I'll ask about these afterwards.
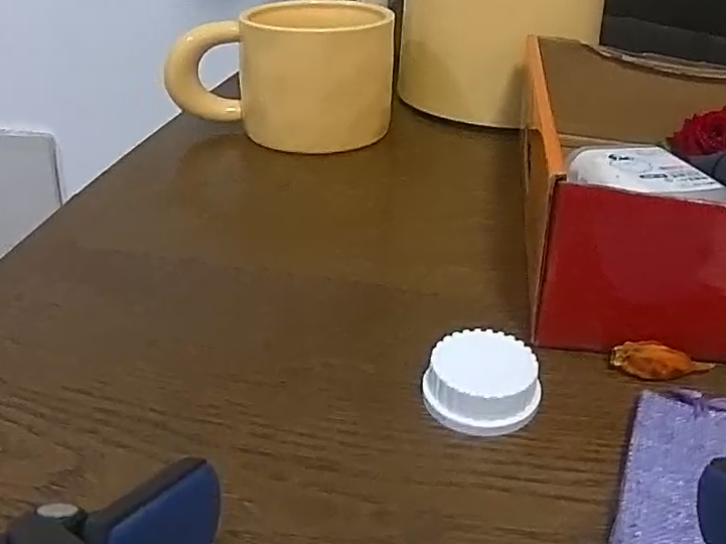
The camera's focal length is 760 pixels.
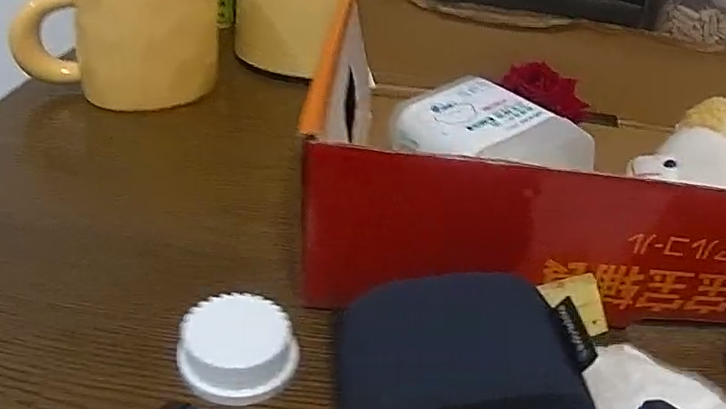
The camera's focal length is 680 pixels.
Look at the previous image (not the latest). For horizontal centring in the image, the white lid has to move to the left.
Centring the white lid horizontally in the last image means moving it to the right.
